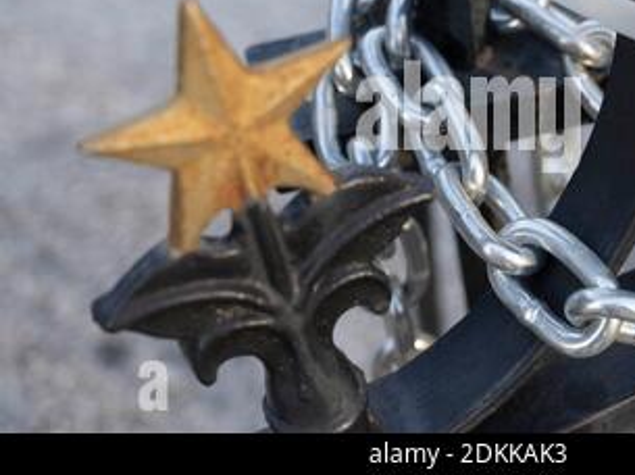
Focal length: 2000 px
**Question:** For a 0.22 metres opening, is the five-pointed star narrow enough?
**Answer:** Yes

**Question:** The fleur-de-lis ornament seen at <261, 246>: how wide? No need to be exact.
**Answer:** Roughly 0.13 metres

